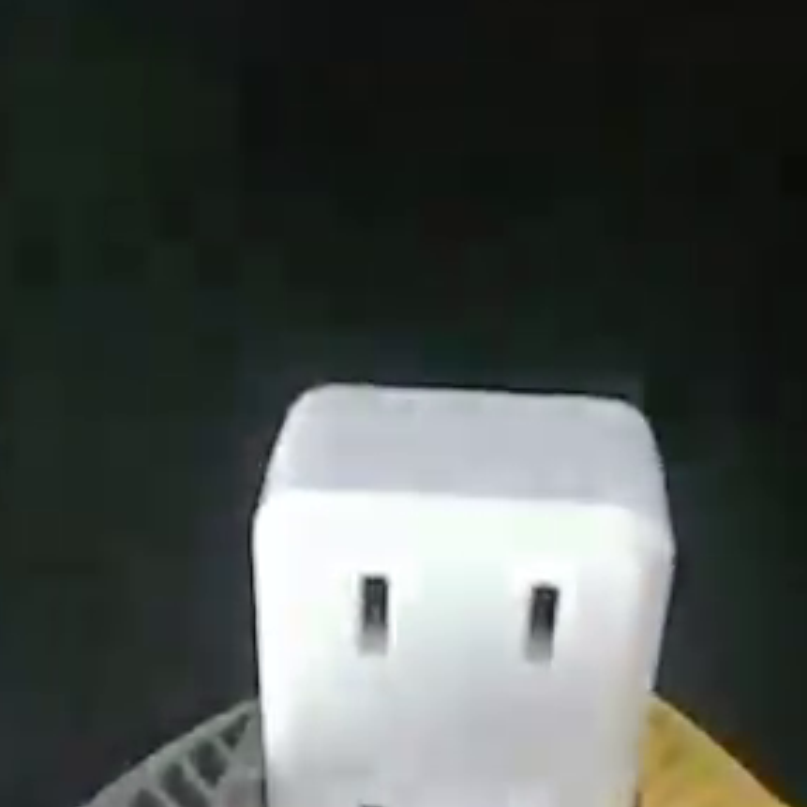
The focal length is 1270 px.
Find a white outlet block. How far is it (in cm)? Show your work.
Location: (465, 549)
Opposite edges: (259, 676), (649, 693)
Apparent size = √((649 - 259)² + (693 - 676)²) = 390 px
Actual size ≈ 3.4 cm
Depth = focal length · actual size / apparent size = 1270 · 3.4 / 390 = 11.1 cm
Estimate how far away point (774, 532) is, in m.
0.200
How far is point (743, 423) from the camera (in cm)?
19.6
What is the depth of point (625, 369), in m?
0.200
